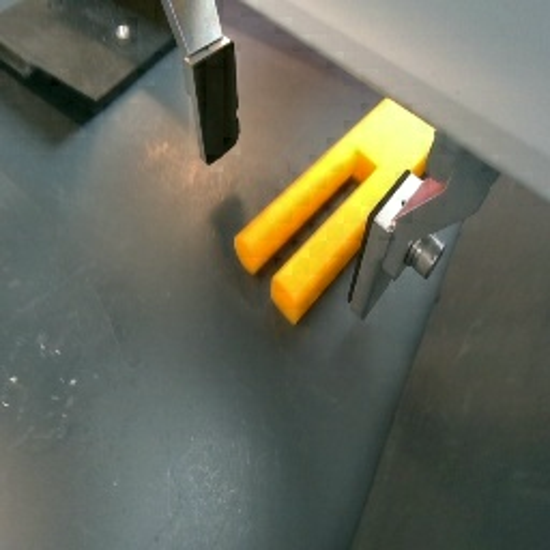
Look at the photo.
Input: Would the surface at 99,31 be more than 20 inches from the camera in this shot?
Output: nope
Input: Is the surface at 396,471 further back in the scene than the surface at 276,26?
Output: nope
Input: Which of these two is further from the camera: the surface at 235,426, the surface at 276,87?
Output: the surface at 276,87
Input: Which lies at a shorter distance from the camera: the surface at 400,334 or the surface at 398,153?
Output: the surface at 400,334
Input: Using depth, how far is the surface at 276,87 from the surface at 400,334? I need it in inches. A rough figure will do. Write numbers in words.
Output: six inches
